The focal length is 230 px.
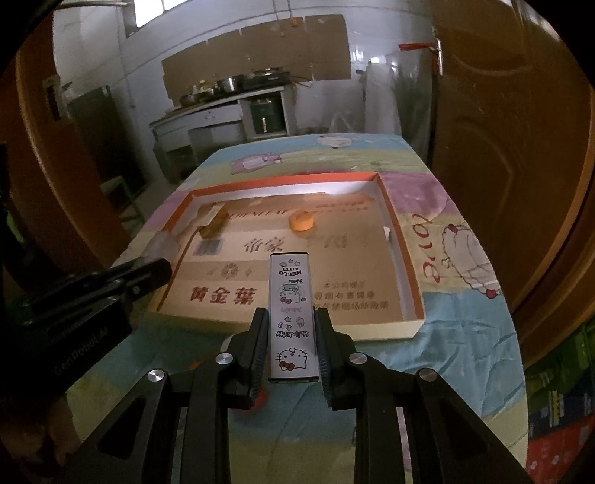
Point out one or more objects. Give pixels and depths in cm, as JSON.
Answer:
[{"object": "white Hello Kitty box", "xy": [292, 312], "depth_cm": 12.1}]

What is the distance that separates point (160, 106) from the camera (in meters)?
1.79

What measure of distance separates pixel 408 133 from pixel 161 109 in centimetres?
239.9

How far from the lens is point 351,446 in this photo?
116mm

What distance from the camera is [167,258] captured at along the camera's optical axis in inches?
6.31

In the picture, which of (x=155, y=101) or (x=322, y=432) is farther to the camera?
(x=155, y=101)

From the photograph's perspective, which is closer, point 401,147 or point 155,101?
point 401,147

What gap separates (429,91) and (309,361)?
1.34 metres

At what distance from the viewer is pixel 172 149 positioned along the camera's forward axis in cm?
169.2

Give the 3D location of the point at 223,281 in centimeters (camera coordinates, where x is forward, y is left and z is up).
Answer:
(24.1, 7.6, -2.8)

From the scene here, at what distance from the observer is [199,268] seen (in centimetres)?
26.0

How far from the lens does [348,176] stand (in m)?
0.31

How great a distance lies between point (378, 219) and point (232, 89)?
1.72 m

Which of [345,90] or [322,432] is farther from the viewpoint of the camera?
[345,90]

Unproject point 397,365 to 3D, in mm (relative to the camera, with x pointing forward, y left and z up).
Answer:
(153, -82, -87)

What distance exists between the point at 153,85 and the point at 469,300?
9.406 feet

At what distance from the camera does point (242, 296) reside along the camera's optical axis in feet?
0.74

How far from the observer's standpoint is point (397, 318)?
18.1 cm
